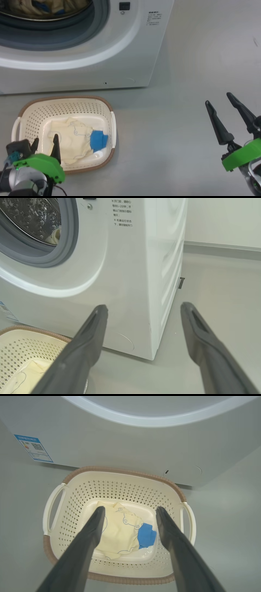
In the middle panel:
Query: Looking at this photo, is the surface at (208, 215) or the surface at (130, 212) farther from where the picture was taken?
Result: The surface at (208, 215).
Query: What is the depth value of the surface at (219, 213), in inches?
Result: 30.9 in.
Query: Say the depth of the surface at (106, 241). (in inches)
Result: 12.2 in.
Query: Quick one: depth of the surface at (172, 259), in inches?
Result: 20.0 in.
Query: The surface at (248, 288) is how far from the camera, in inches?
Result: 29.7 in.
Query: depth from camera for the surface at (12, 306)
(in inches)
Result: 25.2 in.
